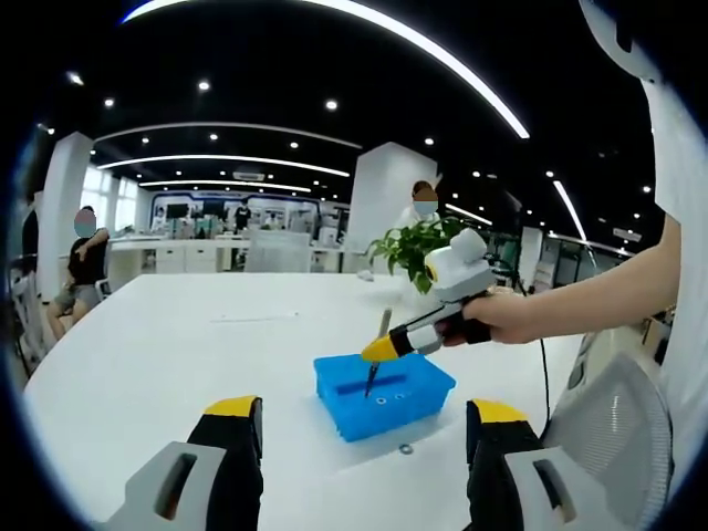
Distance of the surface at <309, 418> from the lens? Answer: approx. 25.7cm
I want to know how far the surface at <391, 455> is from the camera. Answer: approx. 21.3cm
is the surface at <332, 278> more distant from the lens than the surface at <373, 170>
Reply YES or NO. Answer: NO
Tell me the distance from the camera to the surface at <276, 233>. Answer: approx. 157.1cm
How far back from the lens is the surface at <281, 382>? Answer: approx. 32.0cm
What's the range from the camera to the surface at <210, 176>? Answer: approx. 387.2cm
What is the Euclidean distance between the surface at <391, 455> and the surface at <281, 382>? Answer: approx. 19.6cm
